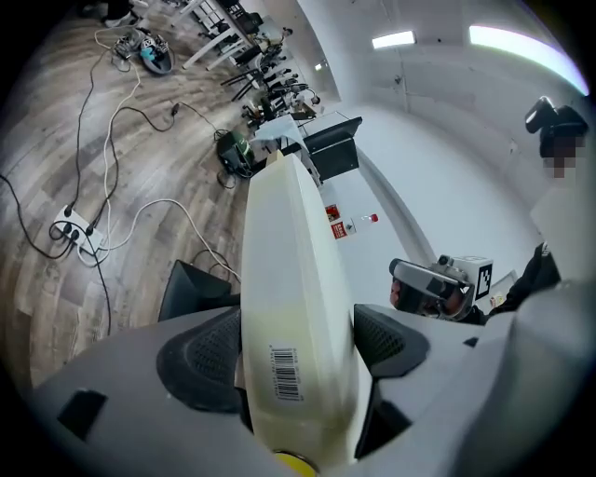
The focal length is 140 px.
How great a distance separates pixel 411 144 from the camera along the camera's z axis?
146.3 cm

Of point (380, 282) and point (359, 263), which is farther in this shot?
point (359, 263)

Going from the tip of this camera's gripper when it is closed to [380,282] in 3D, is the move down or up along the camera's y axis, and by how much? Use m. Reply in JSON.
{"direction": "down", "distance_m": 0.331}

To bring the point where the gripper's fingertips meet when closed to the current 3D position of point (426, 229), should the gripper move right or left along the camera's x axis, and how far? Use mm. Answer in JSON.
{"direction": "right", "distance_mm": 1072}

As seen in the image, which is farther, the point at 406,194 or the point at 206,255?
the point at 406,194

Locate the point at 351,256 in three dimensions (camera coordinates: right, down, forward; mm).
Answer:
(500, 183, 1275)

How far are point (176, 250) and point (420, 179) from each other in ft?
7.149

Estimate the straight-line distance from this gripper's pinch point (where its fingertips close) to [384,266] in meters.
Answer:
1.260

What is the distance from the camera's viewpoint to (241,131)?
1671mm

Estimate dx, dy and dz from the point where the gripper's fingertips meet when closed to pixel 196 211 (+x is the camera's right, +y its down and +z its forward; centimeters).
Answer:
(-67.6, -21.9, 68.6)

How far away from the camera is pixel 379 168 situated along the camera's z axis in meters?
1.486

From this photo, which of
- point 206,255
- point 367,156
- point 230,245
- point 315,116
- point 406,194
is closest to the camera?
point 206,255

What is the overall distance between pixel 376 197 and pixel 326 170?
2.138 ft

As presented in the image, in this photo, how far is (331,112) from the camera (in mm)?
3047

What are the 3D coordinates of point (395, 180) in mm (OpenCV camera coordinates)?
(1068, -631, 1316)

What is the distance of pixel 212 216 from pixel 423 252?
1738 mm

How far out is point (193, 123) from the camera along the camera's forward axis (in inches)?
33.79

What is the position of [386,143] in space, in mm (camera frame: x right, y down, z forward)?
(1315, -1405, 1662)

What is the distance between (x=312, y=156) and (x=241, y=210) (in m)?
0.876

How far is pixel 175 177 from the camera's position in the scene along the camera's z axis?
68.7cm

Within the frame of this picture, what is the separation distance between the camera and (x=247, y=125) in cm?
190.5

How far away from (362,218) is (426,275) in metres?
0.410

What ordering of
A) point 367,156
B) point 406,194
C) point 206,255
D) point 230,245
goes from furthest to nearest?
1. point 367,156
2. point 406,194
3. point 230,245
4. point 206,255

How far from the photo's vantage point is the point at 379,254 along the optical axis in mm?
1174

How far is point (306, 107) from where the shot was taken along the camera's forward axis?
375.9 centimetres

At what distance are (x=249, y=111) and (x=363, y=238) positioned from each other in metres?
2.899
